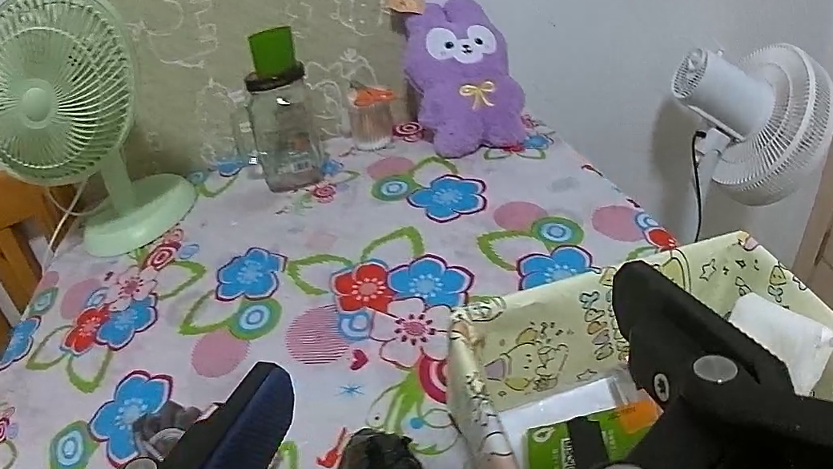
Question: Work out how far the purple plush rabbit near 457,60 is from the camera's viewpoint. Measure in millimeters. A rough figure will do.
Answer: Approximately 588 millimetres.

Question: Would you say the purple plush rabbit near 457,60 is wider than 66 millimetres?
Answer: Yes.

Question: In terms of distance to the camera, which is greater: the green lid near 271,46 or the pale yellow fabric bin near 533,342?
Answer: The green lid.

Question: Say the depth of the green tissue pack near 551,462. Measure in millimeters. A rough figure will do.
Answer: Approximately 236 millimetres.

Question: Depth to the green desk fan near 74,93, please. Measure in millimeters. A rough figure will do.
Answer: Approximately 335 millimetres.

